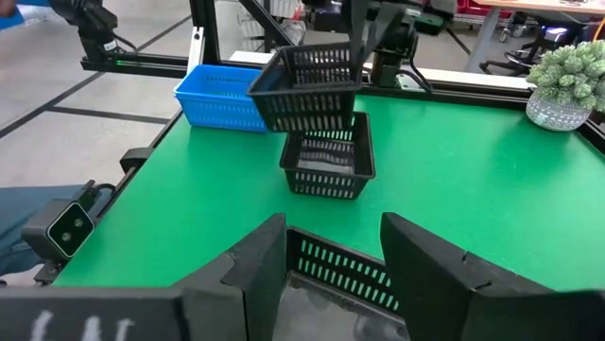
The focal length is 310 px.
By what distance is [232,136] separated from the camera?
477 mm

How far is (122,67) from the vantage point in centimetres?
64.3

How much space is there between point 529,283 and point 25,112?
277.1 centimetres

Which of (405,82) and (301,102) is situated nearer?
(301,102)

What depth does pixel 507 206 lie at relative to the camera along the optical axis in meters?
0.393

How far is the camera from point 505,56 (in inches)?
114.25

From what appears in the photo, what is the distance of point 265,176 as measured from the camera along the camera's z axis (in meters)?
0.409

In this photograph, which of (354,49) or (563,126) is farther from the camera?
(563,126)

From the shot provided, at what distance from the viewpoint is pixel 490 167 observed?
1.491 feet

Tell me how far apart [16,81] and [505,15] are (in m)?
4.634

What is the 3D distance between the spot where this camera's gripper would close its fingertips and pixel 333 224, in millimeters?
250

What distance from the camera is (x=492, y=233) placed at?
0.357 m

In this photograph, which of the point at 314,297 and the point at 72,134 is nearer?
the point at 314,297

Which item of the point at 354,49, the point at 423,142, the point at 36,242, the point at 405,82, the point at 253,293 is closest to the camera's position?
the point at 253,293

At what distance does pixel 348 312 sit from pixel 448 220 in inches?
7.01

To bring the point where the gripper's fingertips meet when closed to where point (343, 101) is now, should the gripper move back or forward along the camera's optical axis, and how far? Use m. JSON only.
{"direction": "forward", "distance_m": 0.178}

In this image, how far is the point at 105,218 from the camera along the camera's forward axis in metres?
0.339

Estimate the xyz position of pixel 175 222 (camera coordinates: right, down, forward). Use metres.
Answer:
(-0.144, 0.054, 0.343)

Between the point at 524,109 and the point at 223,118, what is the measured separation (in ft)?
1.876

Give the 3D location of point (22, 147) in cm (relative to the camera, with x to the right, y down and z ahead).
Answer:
(-161.8, -14.9, 174.4)

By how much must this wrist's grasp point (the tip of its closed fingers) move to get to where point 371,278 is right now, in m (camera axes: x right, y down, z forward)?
(0.048, 0.073, 0.159)

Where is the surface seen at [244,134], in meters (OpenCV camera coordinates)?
(-0.094, -0.062, 0.483)

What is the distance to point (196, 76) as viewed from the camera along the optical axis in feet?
1.685

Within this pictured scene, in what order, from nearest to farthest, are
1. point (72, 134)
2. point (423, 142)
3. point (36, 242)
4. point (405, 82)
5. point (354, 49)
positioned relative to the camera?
point (36, 242)
point (354, 49)
point (423, 142)
point (405, 82)
point (72, 134)

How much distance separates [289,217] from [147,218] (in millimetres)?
159

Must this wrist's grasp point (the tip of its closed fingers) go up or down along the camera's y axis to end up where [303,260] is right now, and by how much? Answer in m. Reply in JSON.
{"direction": "down", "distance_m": 0.064}

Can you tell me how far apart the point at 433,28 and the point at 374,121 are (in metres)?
0.185
